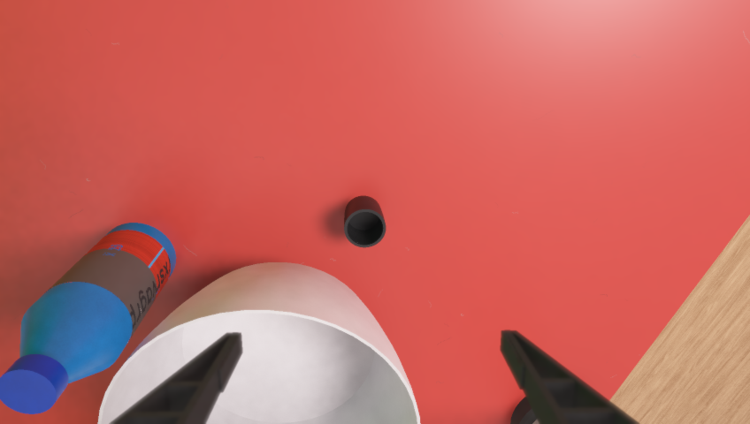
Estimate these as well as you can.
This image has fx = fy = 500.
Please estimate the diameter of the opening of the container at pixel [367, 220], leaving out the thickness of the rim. 2.8 centimeters.
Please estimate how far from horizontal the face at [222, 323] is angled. 0°.
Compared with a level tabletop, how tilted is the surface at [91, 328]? 62°.
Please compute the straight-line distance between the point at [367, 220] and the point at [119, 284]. 18.8 centimeters.
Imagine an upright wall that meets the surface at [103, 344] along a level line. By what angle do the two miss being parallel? 28°.
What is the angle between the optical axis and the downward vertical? 22°.
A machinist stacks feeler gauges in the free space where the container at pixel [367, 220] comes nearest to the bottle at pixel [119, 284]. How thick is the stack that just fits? 14.5 centimeters.
